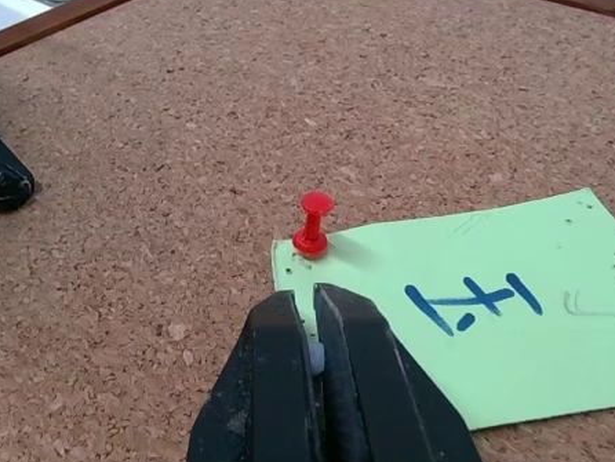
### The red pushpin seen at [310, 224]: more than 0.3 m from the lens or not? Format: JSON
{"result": false}

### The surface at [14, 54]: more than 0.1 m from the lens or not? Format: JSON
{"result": true}

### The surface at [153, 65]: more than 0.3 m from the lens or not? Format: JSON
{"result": false}

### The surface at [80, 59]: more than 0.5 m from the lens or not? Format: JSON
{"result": false}

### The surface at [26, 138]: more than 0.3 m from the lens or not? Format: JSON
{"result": false}

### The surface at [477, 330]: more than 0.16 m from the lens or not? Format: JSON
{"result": false}

